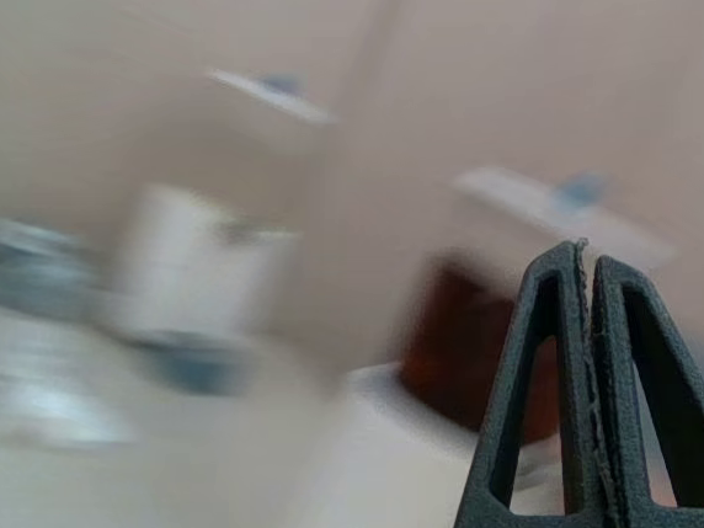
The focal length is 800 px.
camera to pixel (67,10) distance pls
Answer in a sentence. The camera is 1.27 meters from pixel (67,10).
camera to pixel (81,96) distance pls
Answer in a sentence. The camera is 1.31 meters from pixel (81,96).
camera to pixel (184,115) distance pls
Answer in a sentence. The camera is 1.32 meters from pixel (184,115).
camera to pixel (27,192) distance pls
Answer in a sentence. The camera is 1.33 meters from pixel (27,192).
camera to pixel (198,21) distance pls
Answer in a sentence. The camera is 1.29 meters from pixel (198,21).
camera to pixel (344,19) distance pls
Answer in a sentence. The camera is 1.26 meters from pixel (344,19).
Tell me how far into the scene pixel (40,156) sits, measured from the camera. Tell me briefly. Looks like 1.32 meters.
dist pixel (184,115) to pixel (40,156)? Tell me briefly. Approximately 0.22 meters.
